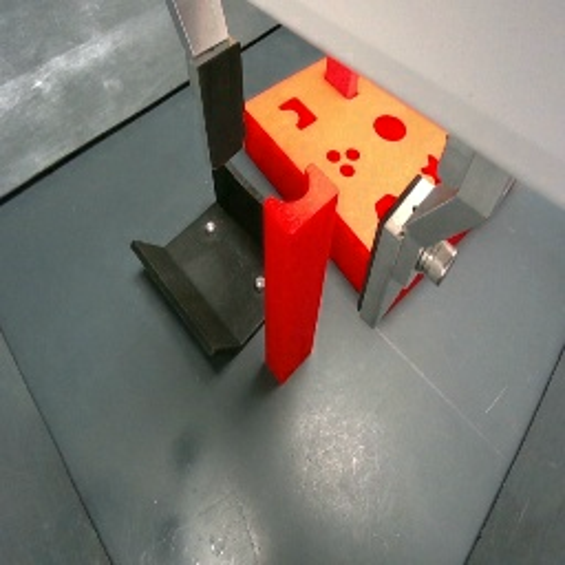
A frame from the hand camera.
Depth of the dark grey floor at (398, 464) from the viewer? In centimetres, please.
Its depth is about 27.3 centimetres.
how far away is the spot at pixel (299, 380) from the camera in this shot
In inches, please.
I'd say 11.9 inches.
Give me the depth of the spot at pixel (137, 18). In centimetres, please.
Around 44.9 centimetres.
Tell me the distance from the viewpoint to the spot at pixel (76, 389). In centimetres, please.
Approximately 29.5 centimetres.
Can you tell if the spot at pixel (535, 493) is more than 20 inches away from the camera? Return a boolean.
false
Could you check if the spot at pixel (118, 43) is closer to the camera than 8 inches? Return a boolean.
false
